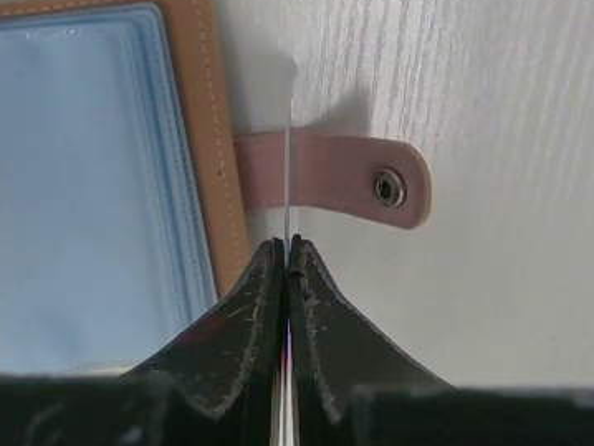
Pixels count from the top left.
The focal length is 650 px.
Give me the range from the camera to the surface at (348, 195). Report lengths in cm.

Looks like 17.8 centimetres.

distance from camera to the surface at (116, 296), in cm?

The surface at (116, 296) sits about 18.1 centimetres away.

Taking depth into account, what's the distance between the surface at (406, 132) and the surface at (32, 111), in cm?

That's roughly 9.6 centimetres.

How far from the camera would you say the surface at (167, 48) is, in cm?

15.6 centimetres or so.

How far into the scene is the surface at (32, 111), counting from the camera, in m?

0.156 metres from the camera.

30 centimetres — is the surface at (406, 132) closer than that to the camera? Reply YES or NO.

YES

